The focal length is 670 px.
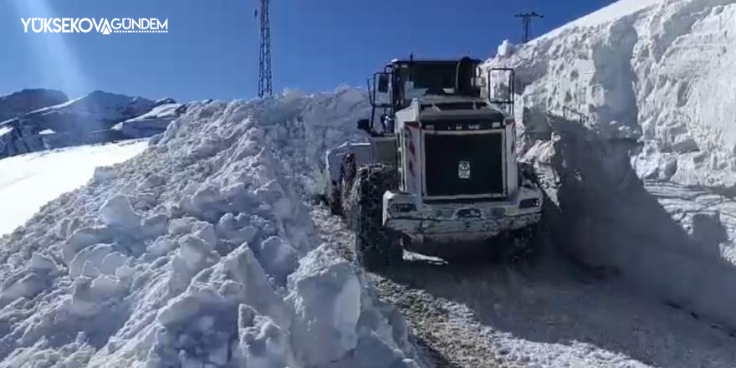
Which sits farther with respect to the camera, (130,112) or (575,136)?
(130,112)

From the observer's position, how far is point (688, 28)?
7.24m

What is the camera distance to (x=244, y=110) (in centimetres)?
1373

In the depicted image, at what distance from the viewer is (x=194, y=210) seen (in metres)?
6.07

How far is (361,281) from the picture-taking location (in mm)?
4832

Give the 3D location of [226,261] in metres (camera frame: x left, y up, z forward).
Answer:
(0.93, -0.51, 4.39)

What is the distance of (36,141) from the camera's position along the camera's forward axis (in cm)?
5250

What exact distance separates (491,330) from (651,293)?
2.08 metres

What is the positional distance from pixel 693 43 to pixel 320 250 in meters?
4.81

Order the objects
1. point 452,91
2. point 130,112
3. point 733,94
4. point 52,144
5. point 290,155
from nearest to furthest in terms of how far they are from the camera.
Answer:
point 733,94
point 452,91
point 290,155
point 52,144
point 130,112

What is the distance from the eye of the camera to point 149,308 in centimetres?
429

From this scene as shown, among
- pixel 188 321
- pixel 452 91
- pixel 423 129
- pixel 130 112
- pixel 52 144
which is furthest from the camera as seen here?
pixel 130 112

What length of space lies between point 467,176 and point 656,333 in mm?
2892

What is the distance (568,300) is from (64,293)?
16.2ft

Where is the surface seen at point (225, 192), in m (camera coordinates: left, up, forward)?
(1.36, -0.08, 6.36)

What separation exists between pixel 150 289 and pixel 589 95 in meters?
6.28

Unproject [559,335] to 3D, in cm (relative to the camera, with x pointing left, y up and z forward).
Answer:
(-176, -140, 614)

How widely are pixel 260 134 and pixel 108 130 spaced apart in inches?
1984

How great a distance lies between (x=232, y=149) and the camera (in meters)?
9.07

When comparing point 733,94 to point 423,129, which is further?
point 423,129

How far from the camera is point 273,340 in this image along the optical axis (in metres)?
3.63

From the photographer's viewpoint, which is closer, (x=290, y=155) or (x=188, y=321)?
(x=188, y=321)

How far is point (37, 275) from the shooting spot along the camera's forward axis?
542 centimetres
